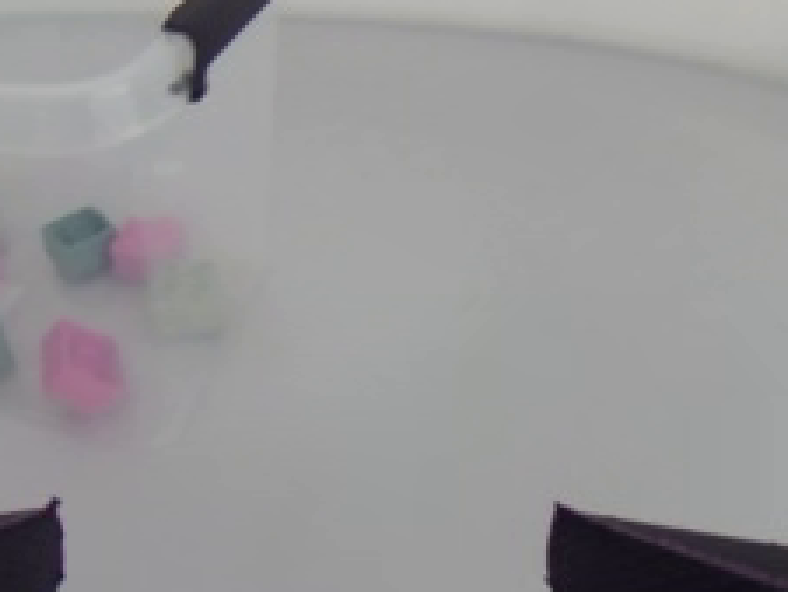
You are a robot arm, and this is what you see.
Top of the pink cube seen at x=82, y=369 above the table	2.7 inches
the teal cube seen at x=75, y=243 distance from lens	9.8 inches
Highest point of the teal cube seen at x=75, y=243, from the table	5.1 inches
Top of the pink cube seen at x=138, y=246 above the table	4.8 inches
